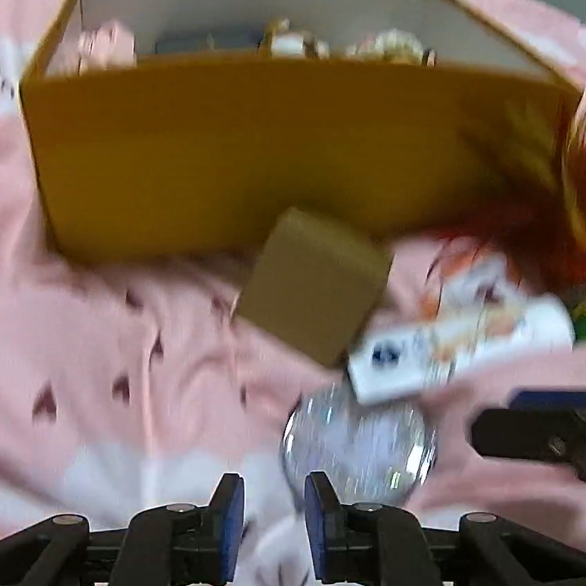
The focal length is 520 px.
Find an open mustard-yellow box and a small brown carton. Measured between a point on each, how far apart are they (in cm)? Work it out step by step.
Open mustard-yellow box: at (248, 155), depth ~ 23.6 cm
Small brown carton: at (312, 285), depth ~ 24.3 cm
Offset in the image plane ~ 7.0 cm
Depth offset = 24.3 - 23.6 = 0.7 cm
Total distance = sqrt(offset in the image plane**2 + depth offset**2) = sqrt(7.0**2 + 0.7**2) = 7.0 cm
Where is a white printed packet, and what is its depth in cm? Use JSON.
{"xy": [457, 343], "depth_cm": 24.3}
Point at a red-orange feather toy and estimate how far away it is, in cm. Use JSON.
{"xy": [555, 211], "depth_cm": 25.0}
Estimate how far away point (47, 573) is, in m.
0.072
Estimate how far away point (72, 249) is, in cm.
25.8
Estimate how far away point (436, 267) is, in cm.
27.3
